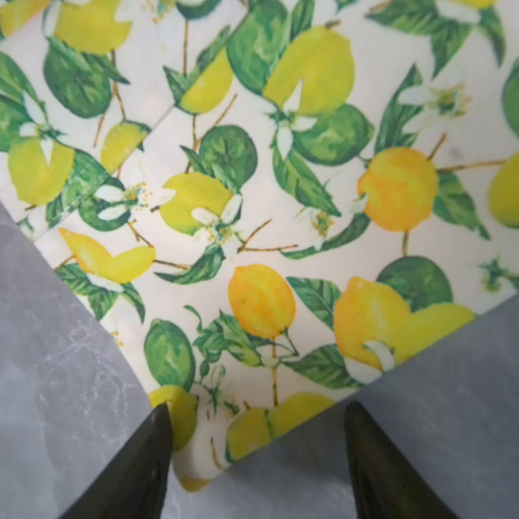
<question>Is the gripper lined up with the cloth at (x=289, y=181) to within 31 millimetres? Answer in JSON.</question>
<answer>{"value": false}</answer>
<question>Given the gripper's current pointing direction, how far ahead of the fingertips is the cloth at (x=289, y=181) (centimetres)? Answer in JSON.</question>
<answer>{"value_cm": 2.7}</answer>
